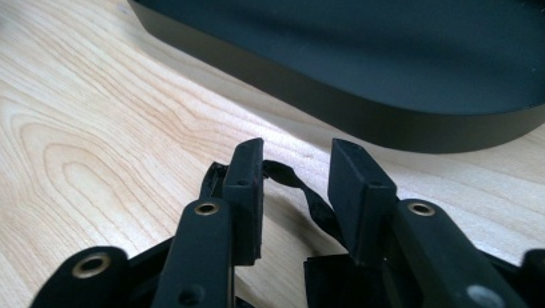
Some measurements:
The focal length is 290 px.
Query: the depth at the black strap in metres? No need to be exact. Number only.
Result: 0.14
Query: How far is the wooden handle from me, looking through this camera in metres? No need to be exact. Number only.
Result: can't see any wooden handle
